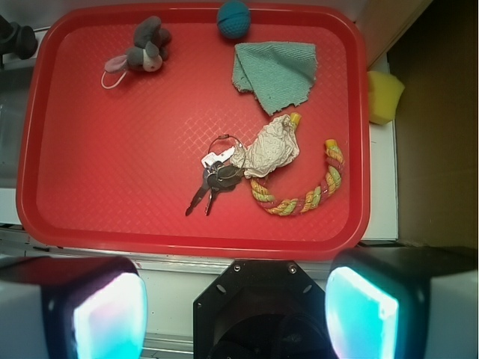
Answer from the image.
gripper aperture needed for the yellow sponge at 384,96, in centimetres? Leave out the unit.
3

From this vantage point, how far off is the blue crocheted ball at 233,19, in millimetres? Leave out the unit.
263

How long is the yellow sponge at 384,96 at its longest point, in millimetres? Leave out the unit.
56

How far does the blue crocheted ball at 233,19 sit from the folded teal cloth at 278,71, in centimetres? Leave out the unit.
8

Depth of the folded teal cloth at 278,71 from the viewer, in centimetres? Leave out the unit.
27

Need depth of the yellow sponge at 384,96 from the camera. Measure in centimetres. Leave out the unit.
26

